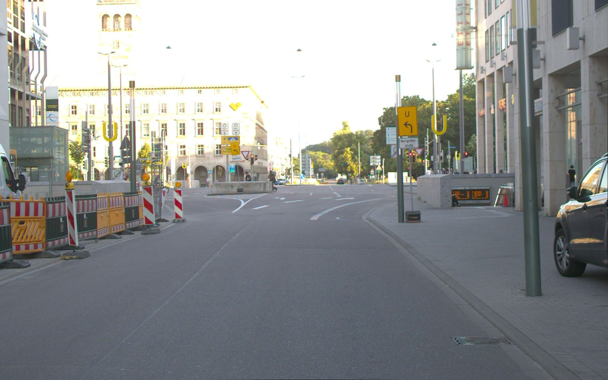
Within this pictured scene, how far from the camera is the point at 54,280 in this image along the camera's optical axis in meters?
16.7

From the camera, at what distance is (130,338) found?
10235 millimetres

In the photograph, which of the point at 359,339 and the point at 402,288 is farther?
the point at 402,288

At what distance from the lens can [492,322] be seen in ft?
37.9

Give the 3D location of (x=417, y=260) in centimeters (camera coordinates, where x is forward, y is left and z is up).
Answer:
(2005, -214, -136)

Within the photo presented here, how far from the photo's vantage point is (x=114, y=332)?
10.7 meters

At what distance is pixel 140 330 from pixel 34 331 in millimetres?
1167

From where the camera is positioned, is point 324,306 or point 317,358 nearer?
point 317,358

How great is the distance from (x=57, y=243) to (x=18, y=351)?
11.1 meters

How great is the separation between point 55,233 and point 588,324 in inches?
476

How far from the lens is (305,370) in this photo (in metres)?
8.74

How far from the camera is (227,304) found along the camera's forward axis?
13022mm

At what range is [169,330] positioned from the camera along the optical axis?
10752 millimetres

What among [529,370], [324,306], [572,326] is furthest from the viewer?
[324,306]

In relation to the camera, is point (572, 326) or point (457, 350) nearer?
point (457, 350)

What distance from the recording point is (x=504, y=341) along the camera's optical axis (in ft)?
33.9

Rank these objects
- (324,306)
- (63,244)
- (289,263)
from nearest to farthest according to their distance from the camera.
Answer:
1. (324,306)
2. (289,263)
3. (63,244)

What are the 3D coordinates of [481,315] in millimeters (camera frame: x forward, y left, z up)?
(12259, -2029, -1454)

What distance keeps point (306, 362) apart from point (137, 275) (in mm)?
8324

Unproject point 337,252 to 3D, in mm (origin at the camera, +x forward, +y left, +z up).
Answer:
(21703, -701, -1313)

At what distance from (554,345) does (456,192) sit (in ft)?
114

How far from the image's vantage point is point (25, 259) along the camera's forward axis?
20241 millimetres

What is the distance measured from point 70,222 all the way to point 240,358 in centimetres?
1278
